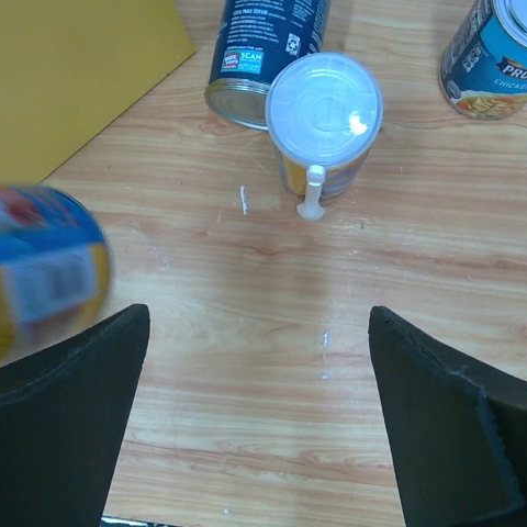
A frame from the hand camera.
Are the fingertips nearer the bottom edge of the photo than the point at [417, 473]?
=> nope
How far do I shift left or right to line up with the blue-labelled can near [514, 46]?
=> 16.0 cm right
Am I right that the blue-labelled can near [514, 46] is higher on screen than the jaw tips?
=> yep
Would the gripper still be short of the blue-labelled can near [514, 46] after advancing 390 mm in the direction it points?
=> nope
